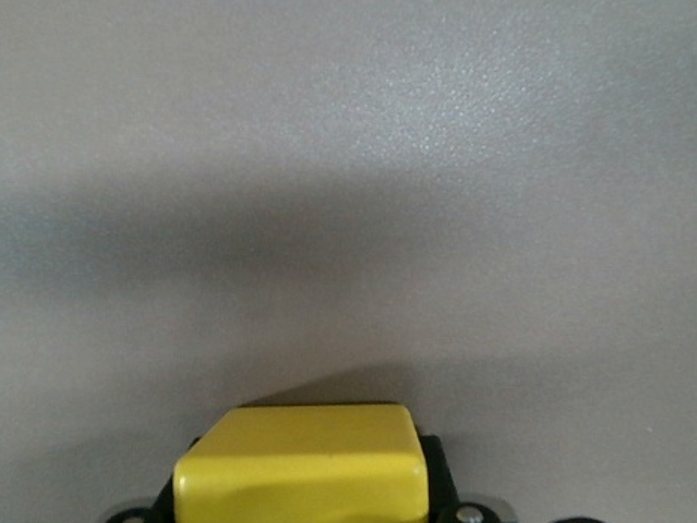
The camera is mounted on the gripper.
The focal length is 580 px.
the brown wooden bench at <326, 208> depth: not visible
block (x, y): <302, 513>
camera depth of the spot at pixel <690, 107>: 14.7 cm
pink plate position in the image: not in view
